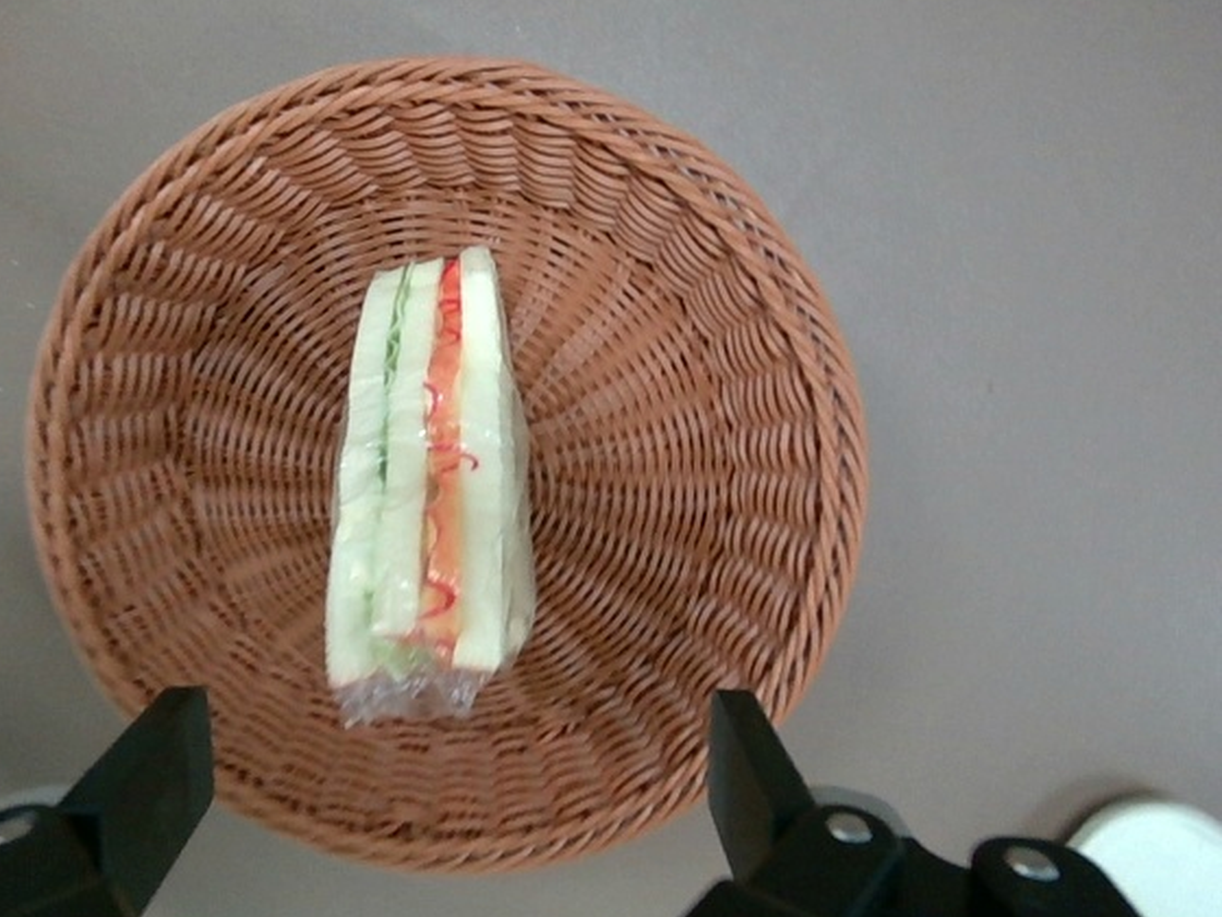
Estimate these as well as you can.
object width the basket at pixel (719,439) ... 28.9 cm
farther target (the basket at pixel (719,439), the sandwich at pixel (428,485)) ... the basket
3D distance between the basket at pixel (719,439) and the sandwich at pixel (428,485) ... 13.2 cm
